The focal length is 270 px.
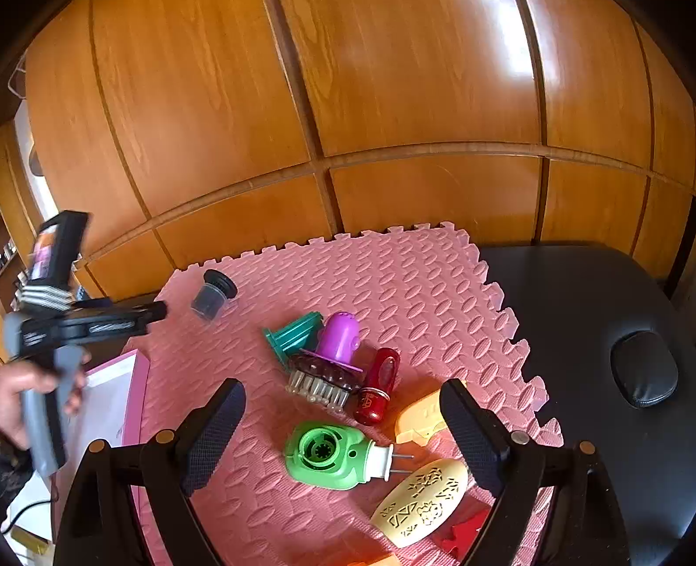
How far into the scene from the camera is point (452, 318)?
279mm

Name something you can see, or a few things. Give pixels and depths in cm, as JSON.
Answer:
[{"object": "green plug", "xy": [335, 454], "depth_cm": 15.3}, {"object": "purple brush", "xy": [329, 366], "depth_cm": 19.6}, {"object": "red tube", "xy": [378, 387], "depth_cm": 20.5}, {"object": "pink tray", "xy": [139, 384], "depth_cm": 25.3}]

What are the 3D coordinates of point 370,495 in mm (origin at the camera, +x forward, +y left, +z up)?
(155, -18, -158)

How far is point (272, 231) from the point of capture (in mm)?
473

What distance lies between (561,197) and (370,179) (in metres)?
0.37

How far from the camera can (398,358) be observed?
234 millimetres

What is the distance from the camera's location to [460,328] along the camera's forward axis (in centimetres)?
26.5

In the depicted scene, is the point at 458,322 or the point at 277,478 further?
the point at 458,322

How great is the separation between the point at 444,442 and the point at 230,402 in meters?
0.17

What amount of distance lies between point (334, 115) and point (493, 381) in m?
0.40

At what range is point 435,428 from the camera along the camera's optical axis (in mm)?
170

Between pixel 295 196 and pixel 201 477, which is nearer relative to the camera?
pixel 201 477

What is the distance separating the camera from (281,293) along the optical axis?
371 millimetres

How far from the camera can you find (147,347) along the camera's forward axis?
0.33 metres

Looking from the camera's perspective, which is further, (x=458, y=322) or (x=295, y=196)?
(x=295, y=196)

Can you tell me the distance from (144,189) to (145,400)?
407 mm

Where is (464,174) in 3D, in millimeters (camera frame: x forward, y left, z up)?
(389, -190, 180)

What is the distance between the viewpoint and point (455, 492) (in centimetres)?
12.6
